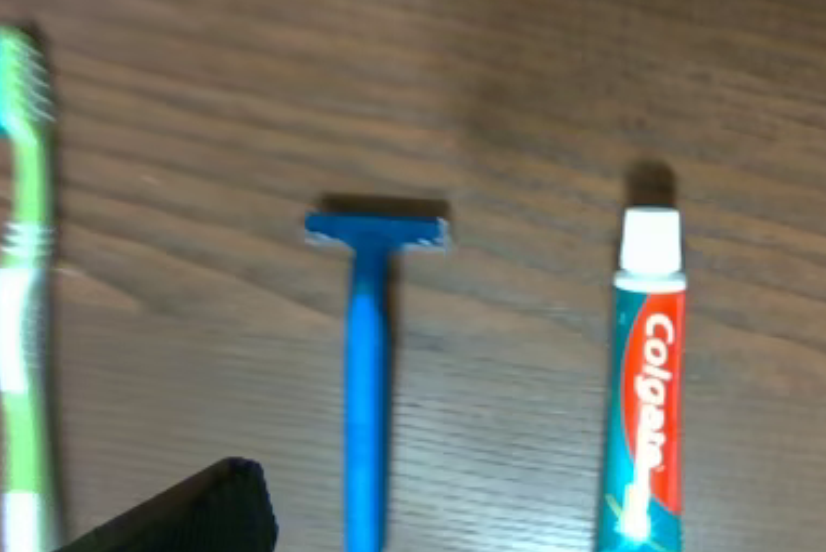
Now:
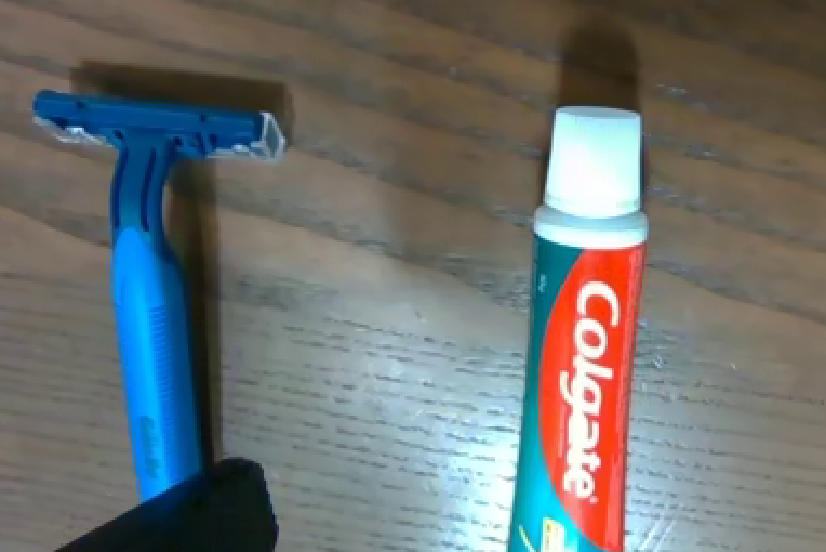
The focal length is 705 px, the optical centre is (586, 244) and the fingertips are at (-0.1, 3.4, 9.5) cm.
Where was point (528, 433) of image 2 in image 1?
[613, 423]
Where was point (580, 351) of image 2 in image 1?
[648, 361]
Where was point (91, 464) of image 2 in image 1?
[301, 472]
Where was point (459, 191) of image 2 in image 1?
[561, 266]
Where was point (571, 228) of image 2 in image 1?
[640, 281]
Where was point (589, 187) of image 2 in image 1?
[649, 256]
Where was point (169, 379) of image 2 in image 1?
[374, 399]
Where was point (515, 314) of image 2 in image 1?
[598, 348]
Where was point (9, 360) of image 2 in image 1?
[252, 396]
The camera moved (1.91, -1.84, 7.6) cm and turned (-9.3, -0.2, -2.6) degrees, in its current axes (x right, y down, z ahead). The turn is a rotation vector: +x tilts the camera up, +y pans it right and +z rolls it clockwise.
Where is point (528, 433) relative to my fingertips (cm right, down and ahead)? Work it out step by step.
Same point in image 1: (613, 423)
Lens distortion: small
With the camera's turn undone = (613, 423) rotated by (9.3, 0.2, 2.6) degrees = (609, 306)
Parallax in y = 306 - 433 = -127 px
Pixels from centre = 306 - 244 = 62 px
Depth = (focal length * move down - pixels from centre * move ahead) / parallax = (705 * (-1.84) - 62 * 7.6) / (-127) = (-1297.2 - 471.2) / (-127) = -1768.4 / (-127) = 13.9 cm
Right of the camera = (x - centre x) * depth / focal length = (528 - 586) * 13.9 / 705 = -1.1 cm
Down from the camera = (y - centre y) * depth / focal length = (433 - 244) * 13.9 / 705 = 3.7 cm
Offset = (right, down, depth) - fingertips = (-1.1, 3.7, 13.9) - (-0.1, 3.4, 9.5) = (-1.0, 0.3, 4.4) cm
If I closed now, would that point be between the fingertips? no
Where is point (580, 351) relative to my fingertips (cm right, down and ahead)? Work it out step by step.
Same point in image 1: (648, 361)
Lens distortion: small
With the camera's turn undone = (648, 361) rotated by (9.3, 0.2, 2.6) degrees = (647, 248)
Parallax in y = 248 - 351 = -103 px
Pixels from centre = 248 - 244 = 4 px
Depth = (focal length * move down - pixels from centre * move ahead) / parallax = (705 * (-1.84) - 4 * 7.6) / (-103) = (-1297.2 - 30.4) / (-103) = -1327.6 / (-103) = 12.9 cm
Right of the camera = (x - centre x) * depth / focal length = (580 - 586) * 12.9 / 705 = -0.1 cm
Down from the camera = (y - centre y) * depth / focal length = (351 - 244) * 12.9 / 705 = 2.0 cm
Offset = (right, down, depth) - fingertips = (-0.1, 2.0, 12.9) - (-0.1, 3.4, 9.5) = (0.0, -1.4, 3.4) cm
If I closed now, would that point be between the fingertips? no
